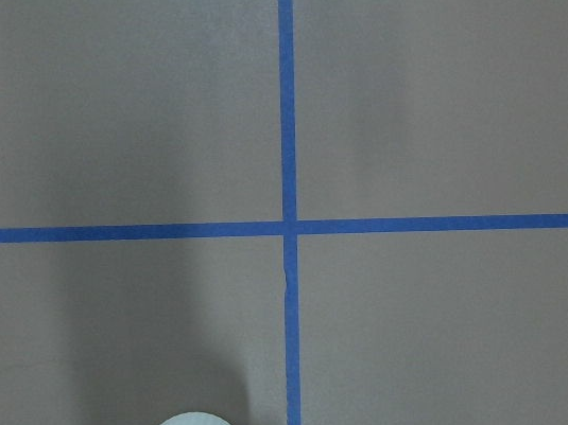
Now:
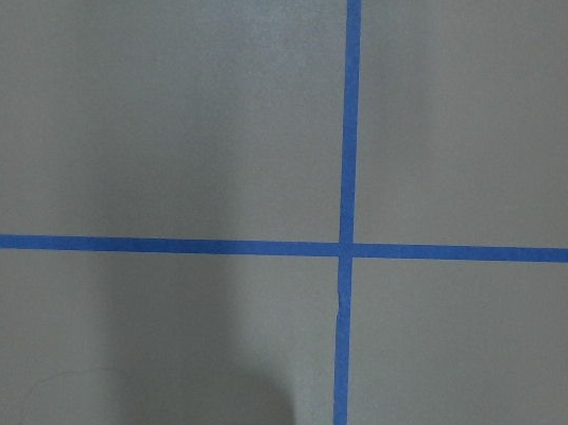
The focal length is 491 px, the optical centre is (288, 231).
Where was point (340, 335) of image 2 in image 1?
[289, 312]
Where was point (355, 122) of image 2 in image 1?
[292, 99]
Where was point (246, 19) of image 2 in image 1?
out of view
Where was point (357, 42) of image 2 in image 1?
[290, 19]
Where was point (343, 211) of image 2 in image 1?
[285, 189]
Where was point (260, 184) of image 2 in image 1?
[201, 166]
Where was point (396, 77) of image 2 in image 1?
[331, 52]
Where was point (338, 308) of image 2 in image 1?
[285, 286]
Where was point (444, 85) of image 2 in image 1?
[379, 58]
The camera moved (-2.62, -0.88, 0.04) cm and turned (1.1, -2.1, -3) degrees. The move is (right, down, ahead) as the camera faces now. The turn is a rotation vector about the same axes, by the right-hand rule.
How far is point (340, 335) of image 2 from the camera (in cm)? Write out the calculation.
Match in image 1: (289, 312)
Lens distortion: small
Corrected for the turn = (289, 312) rotated by (-1.1, 2.1, 3) degrees = (303, 322)
Shift in x = 303 - 340 = -37 px
Pixels from centre = 303 - 288 = 15 px
Depth = (focal length * move right - pixels from centre * move ahead) / shift = (491 * (-2.62) - 15 * 0.04) / (-37) = (-1286.42 - 0.6) / (-37) = -1287.02 / (-37) = 34.8 cm
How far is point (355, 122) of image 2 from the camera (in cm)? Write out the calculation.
Match in image 1: (292, 99)
Lens distortion: small
Corrected for the turn = (292, 99) rotated by (-1.1, 2.1, 3) degrees = (317, 110)
Shift in x = 317 - 355 = -38 px
Pixels from centre = 317 - 288 = 29 px
Depth = (focal length * move right - pixels from centre * move ahead) / shift = (491 * (-2.62) - 29 * 0.04) / (-38) = (-1286.42 - 1.16) / (-38) = -1287.58 / (-38) = 33.9 cm
